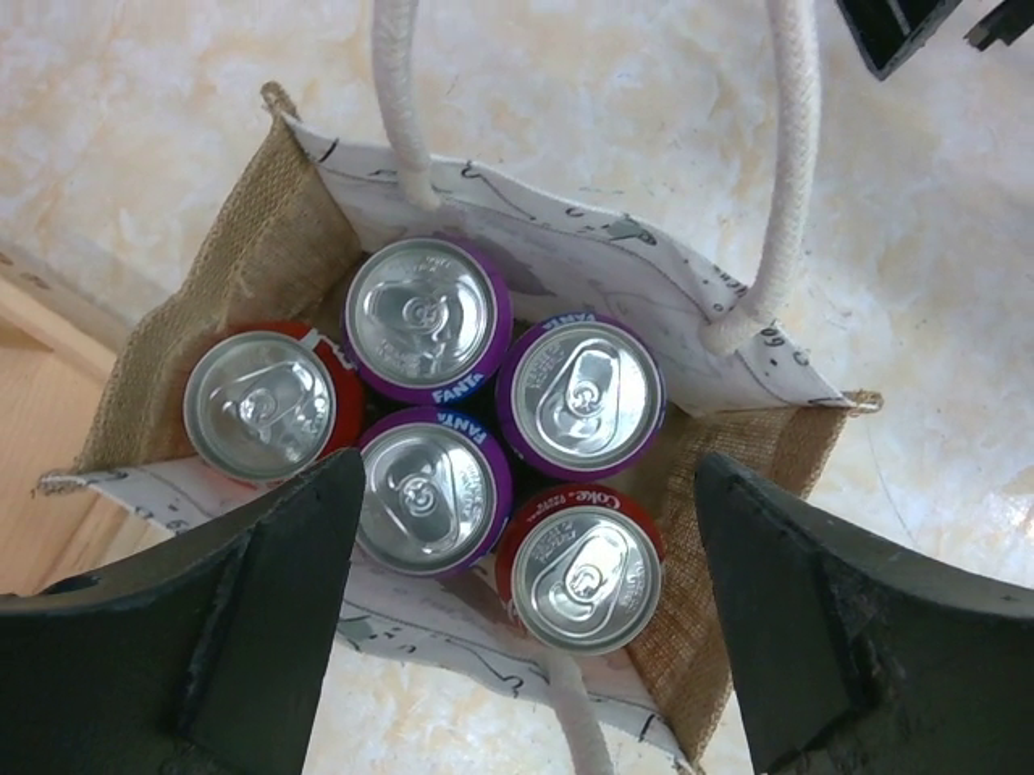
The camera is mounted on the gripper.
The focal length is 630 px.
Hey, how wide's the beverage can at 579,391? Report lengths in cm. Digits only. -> 6.0
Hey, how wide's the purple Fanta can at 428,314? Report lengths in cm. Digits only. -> 6.0
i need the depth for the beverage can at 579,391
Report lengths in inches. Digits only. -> 9.0
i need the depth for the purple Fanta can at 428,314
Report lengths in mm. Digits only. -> 226
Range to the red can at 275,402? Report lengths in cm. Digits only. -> 22.2
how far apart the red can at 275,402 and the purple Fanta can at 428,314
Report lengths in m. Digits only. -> 0.063
